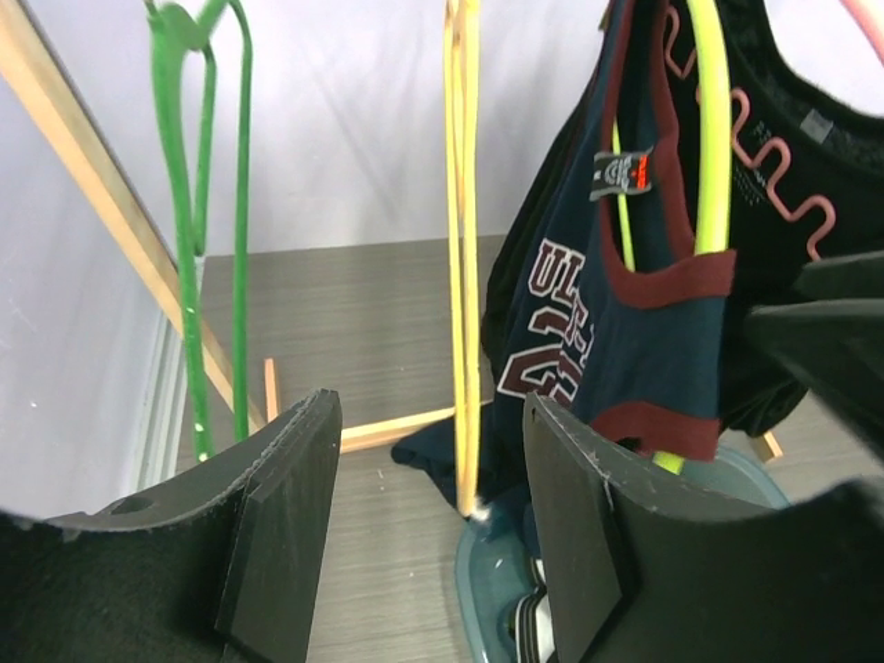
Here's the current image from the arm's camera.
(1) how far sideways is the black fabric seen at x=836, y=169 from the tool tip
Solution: Should be 238 millimeters right.
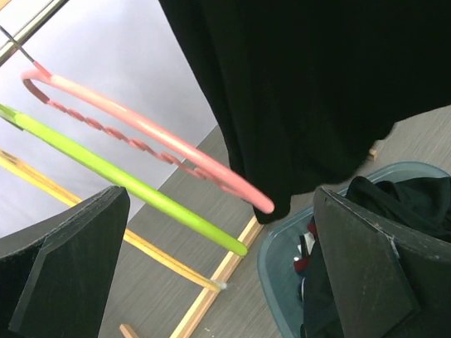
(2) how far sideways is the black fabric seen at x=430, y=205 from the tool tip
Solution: Should be 277 millimeters right.
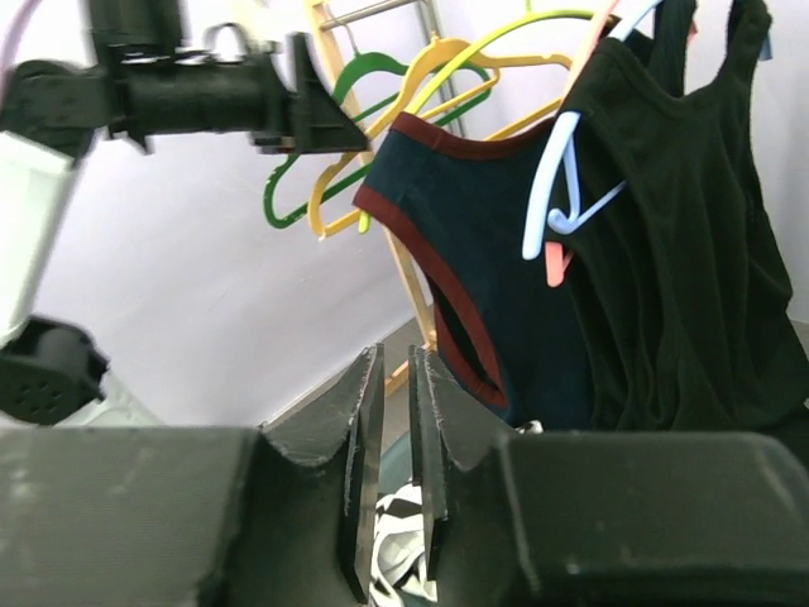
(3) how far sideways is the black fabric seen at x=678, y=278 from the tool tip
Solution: Should be 215 millimeters right.
